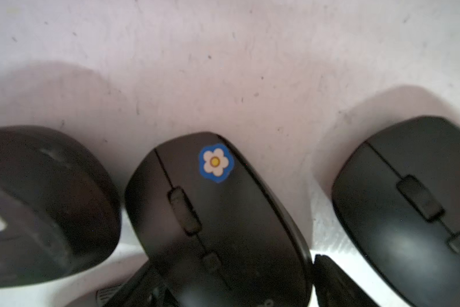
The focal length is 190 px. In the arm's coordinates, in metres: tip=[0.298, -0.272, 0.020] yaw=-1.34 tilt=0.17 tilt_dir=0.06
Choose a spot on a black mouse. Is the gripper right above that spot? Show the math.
Black mouse: at (423, 192)
Spot straight below the gripper: (239, 266)
Error right in the picture: about 0.068 m
Error up in the picture: about 0.044 m
Picture right, in the arm's axes = (cos(yaw), sin(yaw)) = (cos(-1.34), sin(-1.34)) = (0.229, -0.973)
Picture up, in the arm's axes = (-sin(yaw), cos(yaw)) = (0.973, 0.229)
Move = error right * picture right + error up * picture up = 0.068 * (0.229, -0.973) + 0.044 * (0.973, 0.229) = (0.058, -0.056) m
Goal = tip + move = (0.298, -0.272) + (0.058, -0.056) = (0.356, -0.328) m
Distance to move = sqrt(0.058^2 + (-0.056)^2) = 0.081 m
Lined up (within 0.02 m)? 0.081 >= 0.02, so no
